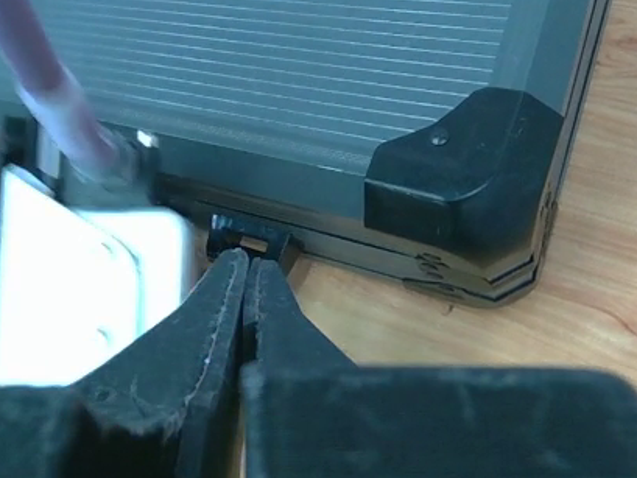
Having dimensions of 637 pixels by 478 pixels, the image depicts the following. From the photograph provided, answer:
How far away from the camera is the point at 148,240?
15.2 cm

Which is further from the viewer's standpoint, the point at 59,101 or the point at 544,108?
the point at 544,108

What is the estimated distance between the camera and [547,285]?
0.278m

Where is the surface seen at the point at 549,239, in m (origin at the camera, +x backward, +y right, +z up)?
(-0.274, 0.092, 0.001)

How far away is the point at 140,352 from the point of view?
0.089 metres

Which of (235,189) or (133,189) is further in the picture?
(235,189)

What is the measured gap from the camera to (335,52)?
226 mm

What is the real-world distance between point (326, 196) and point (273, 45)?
0.205 ft

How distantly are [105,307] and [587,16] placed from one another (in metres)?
0.172

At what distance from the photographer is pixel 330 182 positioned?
0.212 m

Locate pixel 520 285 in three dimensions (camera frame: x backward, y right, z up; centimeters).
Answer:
(-24.8, 7.3, -1.6)

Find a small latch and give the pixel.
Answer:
[248, 237]

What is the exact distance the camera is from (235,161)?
0.225 m

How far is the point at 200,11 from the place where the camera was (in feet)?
0.827

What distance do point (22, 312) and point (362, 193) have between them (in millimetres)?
105

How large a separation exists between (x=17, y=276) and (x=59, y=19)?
0.168 metres

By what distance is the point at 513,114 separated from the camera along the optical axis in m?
0.201
